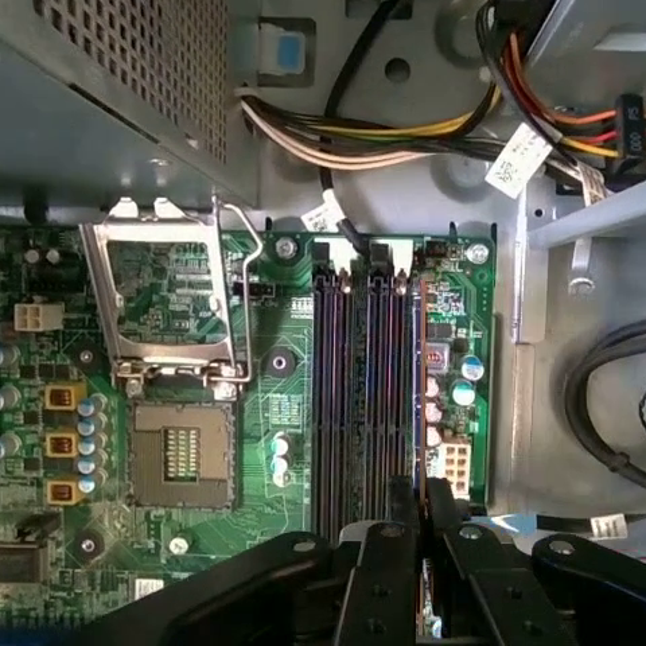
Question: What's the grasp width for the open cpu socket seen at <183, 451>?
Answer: 3.8 cm

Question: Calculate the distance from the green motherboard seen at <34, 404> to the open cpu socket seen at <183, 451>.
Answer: 6.1 cm

